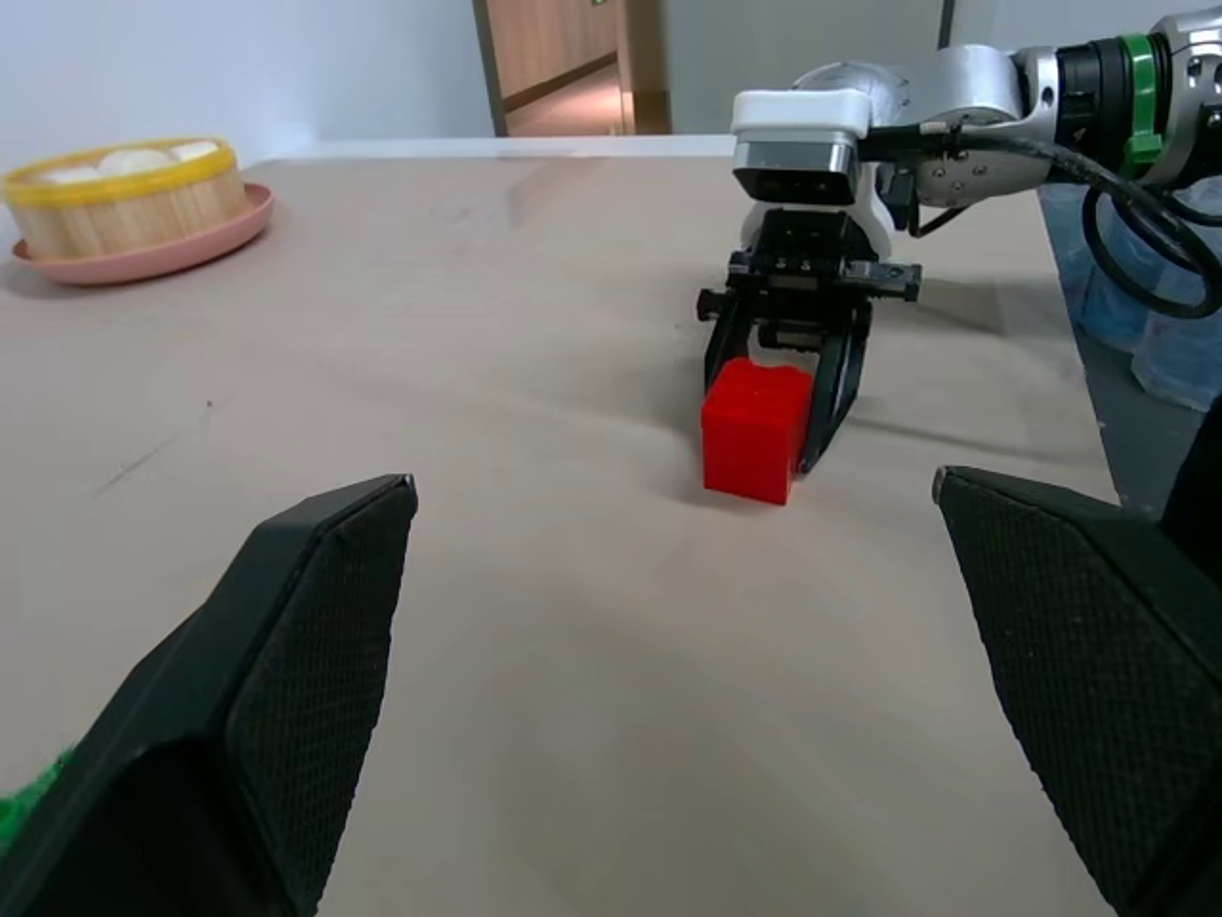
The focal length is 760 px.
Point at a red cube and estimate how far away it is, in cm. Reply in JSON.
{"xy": [758, 430], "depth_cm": 25.0}
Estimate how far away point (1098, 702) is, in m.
0.07
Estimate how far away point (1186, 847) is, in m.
0.06
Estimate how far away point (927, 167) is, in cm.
31.0
